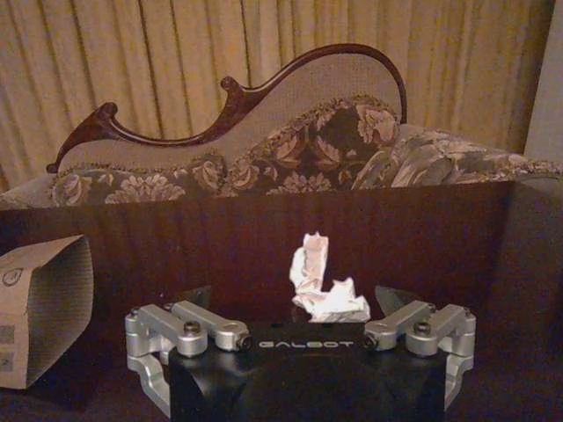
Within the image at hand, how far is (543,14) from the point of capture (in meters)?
1.95

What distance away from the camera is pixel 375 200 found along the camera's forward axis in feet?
1.44

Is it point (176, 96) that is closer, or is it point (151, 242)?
point (151, 242)

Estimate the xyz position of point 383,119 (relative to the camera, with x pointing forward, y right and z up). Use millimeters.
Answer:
(1326, 404, 364)

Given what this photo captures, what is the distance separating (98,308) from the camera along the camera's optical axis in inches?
10.84

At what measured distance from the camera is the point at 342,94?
1474 millimetres

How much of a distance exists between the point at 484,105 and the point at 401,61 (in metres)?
0.62

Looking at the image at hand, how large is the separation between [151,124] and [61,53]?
1.973ft

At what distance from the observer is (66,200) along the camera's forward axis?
1.34 meters

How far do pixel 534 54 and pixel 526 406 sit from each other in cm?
253.2

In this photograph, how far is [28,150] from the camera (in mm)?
2100

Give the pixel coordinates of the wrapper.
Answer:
(333, 300)

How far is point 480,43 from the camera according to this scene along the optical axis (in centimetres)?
200.2

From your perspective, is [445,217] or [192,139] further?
[192,139]

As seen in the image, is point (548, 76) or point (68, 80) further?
point (68, 80)

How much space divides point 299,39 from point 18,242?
188.0 centimetres

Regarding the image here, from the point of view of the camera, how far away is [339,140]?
1333mm

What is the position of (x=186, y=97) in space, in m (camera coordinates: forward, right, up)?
(2.036, -0.547, 0.691)
